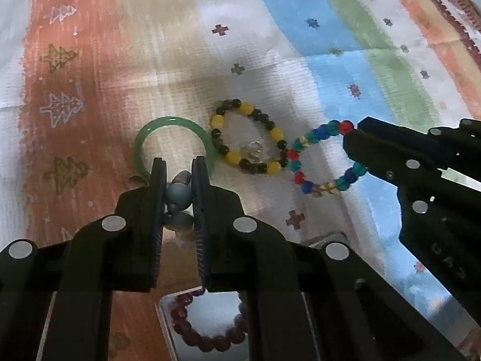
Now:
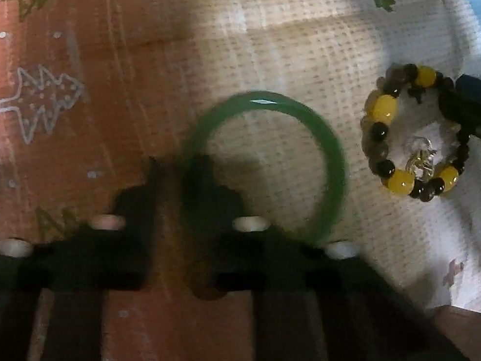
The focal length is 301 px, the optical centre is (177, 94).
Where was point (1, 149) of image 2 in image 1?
[38, 130]
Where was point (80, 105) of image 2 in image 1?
[80, 112]
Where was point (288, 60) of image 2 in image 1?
[175, 98]
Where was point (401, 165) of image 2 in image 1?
[235, 148]
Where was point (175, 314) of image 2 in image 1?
[116, 206]
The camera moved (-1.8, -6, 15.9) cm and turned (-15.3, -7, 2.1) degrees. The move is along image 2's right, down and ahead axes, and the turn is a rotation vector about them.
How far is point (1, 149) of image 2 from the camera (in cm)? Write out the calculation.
Match in image 1: (38, 130)
Lens distortion: too large to triangulate
Depth ≈ 11.8 cm
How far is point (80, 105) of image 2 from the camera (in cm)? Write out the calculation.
Match in image 1: (80, 112)
Lens distortion: small
With the camera's turn undone = (80, 112) rotated by (15.3, 7, -2.1) degrees = (117, 34)
Shift in y = 34 − 105 = -71 px
Pixels from centre = 34 − 94 = -60 px
Depth = (focal length × move down − pixels from centre × move ahead) ÷ shift = (301 × (-6) − (-60) × 15.9) ÷ (-71) = (-1806 − (-954)) ÷ (-71) = -852 ÷ (-71) = 12.0 cm
